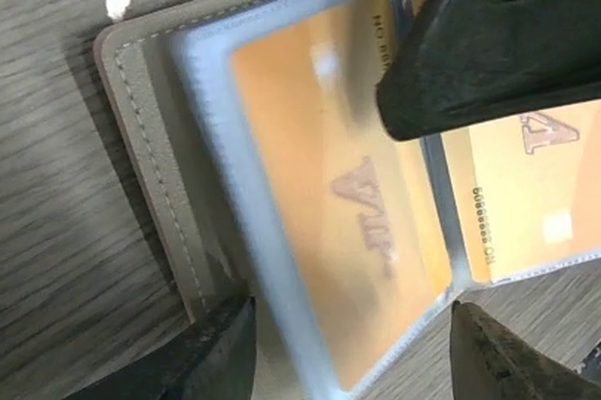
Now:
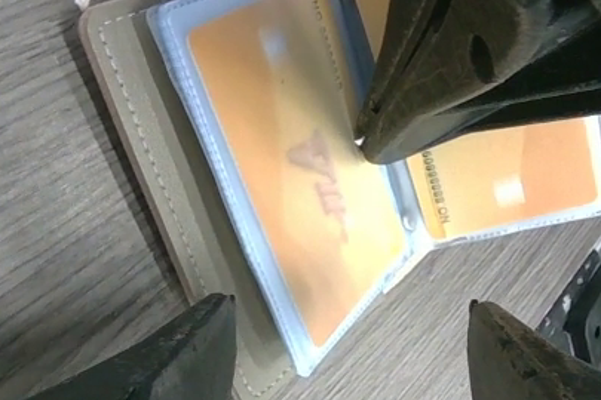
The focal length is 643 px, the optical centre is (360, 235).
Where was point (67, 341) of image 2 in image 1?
[76, 369]
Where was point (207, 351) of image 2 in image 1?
on the gripper
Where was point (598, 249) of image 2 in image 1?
out of view
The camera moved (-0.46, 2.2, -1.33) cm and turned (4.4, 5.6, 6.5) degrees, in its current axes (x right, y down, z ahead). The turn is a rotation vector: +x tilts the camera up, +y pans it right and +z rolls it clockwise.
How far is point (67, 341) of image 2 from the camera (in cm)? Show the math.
Match in image 1: (76, 369)
Lens distortion: small
With the camera's turn undone = (76, 369) rotated by (-4.4, -5.6, -6.5) degrees = (12, 467)
Disparity in y = 467 - 341 = 126 px
Pixels from centre = 467 - 235 = 232 px
Depth = (focal length * move down - pixels from centre * move ahead) / disparity = (643 * 2.2 - 232 * (-1.33)) / 126 = (1414.6 - (-308.56)) / 126 = 1723.16 / 126 = 13.7 cm
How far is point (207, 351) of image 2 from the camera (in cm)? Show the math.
Match in image 1: it moves with the camera, so can't triangulate
Estimated depth ≈ 12.2 cm
